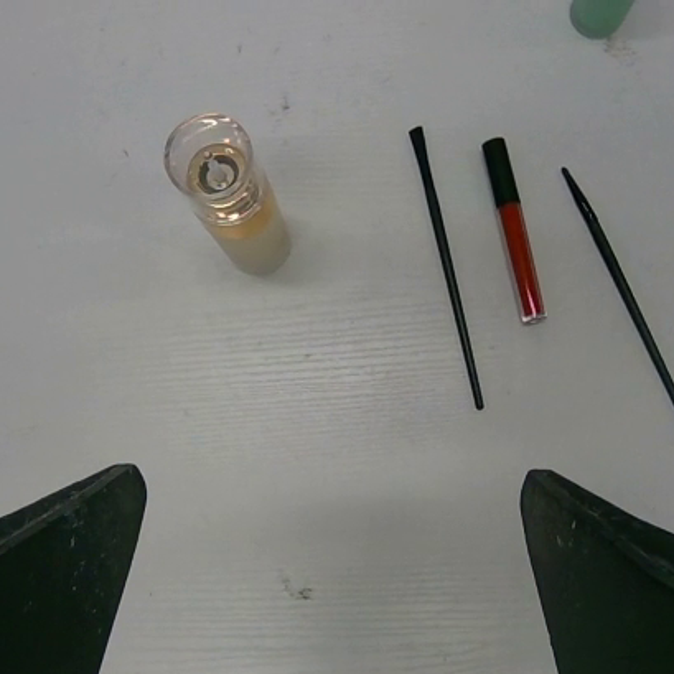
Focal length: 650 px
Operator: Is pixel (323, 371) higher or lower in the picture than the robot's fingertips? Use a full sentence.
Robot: In the picture, pixel (323, 371) appears higher than the robot's fingertips.
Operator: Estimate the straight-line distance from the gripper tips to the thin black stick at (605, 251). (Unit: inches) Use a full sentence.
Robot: The distance from the fingertips to the thin black stick at (605, 251) is 11 in.
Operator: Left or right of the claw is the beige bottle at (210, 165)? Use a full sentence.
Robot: Relative to the gripper, the beige bottle at (210, 165) is on the left.
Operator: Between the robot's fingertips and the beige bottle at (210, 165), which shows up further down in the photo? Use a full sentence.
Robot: The robot's fingertips are further down in the photo.
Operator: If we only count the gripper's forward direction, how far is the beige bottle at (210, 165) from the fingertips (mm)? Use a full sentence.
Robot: Looking down the gripper's axis, the fingertips are behind the beige bottle at (210, 165) by 152 mm.
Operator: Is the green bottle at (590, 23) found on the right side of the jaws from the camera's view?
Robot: yes
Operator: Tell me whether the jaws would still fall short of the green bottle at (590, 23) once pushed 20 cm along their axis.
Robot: yes
